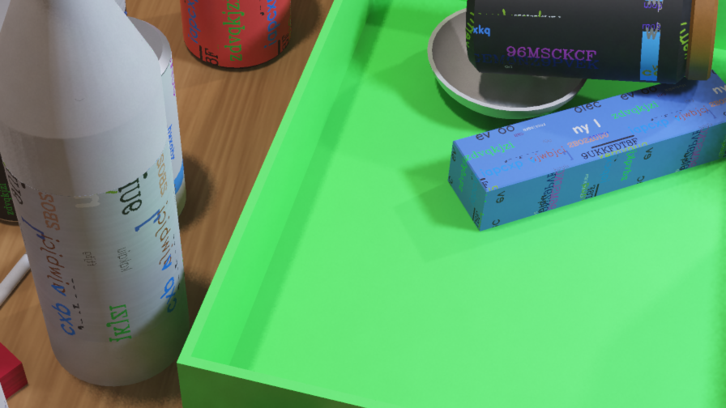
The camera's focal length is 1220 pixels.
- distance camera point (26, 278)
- About 0.692 m from the camera.
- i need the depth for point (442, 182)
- Looks like 0.751 m.
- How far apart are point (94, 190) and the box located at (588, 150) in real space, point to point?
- Best guess: 0.316 m.
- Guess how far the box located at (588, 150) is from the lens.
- 0.723 m or so.
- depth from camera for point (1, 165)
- That's 0.680 m.
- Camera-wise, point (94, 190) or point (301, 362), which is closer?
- That would be point (94, 190).
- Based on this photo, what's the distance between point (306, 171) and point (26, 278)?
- Around 0.180 m, point to point.
